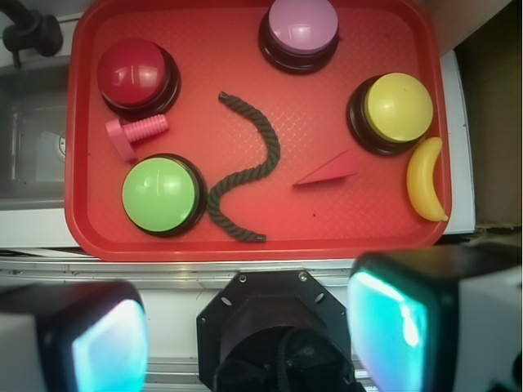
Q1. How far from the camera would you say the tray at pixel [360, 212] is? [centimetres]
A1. 29.0

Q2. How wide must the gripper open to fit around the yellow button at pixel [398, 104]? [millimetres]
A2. 71

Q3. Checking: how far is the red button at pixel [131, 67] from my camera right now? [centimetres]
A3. 26.2

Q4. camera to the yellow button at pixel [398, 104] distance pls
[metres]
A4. 0.255

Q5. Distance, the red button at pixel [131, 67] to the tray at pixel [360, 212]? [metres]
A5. 0.281

